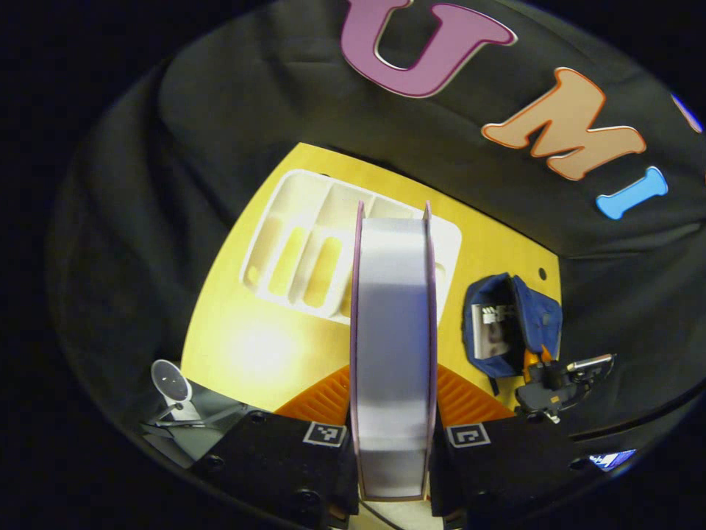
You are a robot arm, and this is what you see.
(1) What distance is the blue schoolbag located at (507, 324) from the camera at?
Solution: Roughly 0.511 m.
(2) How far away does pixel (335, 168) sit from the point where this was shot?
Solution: Maybe 0.628 m.
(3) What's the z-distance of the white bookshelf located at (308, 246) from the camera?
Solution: About 0.531 m from the camera.
